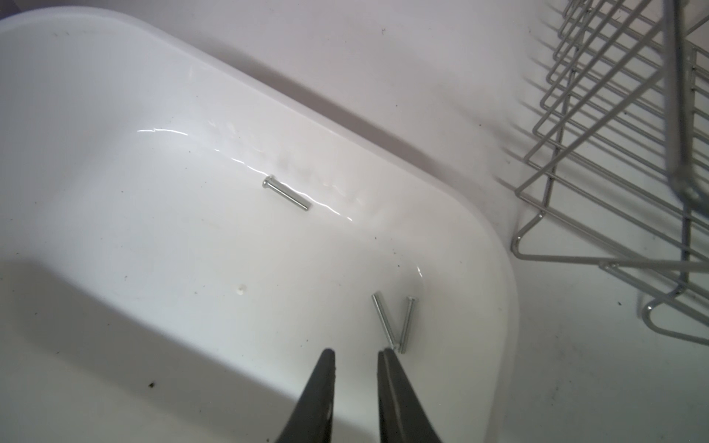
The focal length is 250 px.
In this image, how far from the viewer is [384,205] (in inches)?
6.44

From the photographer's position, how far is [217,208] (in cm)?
15.5

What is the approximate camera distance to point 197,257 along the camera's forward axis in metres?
0.147

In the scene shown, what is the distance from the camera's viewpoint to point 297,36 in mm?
200

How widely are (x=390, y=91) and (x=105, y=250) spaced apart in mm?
213

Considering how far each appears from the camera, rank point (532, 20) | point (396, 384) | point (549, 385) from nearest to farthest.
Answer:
point (396, 384) → point (549, 385) → point (532, 20)

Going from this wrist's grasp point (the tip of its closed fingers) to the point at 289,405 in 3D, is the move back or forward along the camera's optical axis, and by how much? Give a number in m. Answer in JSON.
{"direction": "forward", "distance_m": 0.043}

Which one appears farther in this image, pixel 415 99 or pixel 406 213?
pixel 415 99

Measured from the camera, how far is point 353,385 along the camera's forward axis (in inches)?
5.72

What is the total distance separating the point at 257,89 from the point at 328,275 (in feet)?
0.346

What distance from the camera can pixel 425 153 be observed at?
0.193 metres

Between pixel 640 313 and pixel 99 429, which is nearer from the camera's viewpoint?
pixel 99 429

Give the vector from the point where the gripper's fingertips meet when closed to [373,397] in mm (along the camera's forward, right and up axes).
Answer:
(50, 10, -47)

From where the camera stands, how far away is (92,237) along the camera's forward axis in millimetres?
141

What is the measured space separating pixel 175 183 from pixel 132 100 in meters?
0.045

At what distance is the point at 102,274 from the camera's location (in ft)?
0.452

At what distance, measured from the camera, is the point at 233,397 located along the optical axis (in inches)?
5.31

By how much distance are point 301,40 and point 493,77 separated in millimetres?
171

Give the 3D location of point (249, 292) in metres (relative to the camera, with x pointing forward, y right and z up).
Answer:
(0.147, -0.062, -0.040)

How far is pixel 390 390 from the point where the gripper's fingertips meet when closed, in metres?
0.024

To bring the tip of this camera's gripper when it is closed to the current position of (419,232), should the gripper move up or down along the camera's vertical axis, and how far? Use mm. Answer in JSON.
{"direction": "up", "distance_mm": 43}

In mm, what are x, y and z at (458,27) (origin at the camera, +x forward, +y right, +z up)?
(231, 96, 167)

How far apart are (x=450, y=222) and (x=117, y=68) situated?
0.586ft

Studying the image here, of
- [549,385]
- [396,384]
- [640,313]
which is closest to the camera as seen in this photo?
[396,384]

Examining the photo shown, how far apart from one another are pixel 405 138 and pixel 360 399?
168 millimetres

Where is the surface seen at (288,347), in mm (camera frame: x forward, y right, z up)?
(144, -38, -69)

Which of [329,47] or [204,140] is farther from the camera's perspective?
[329,47]
